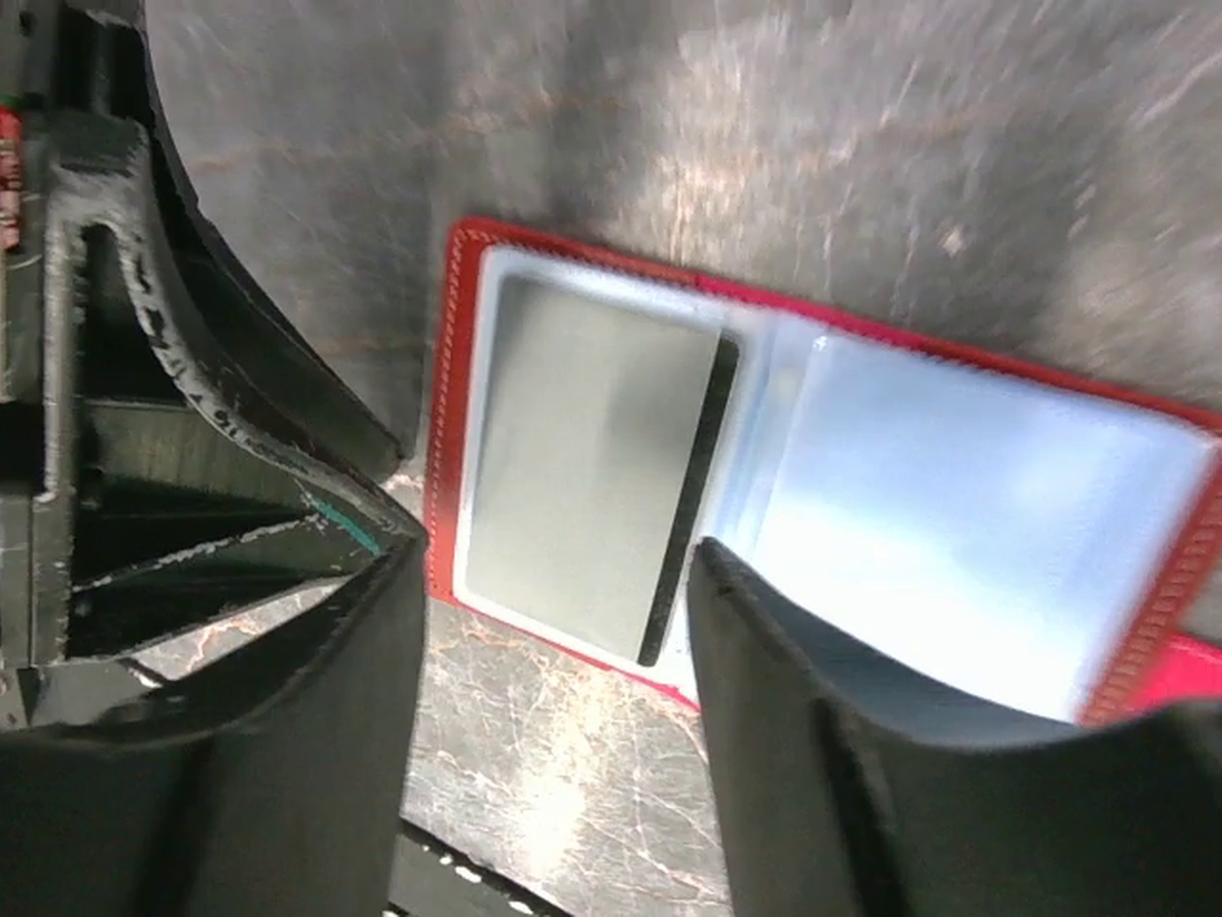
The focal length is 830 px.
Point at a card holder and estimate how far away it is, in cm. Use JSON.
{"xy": [988, 505], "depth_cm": 15.1}
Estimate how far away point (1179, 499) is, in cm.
13.7
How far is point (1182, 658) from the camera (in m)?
0.150
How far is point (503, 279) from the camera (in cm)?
18.3
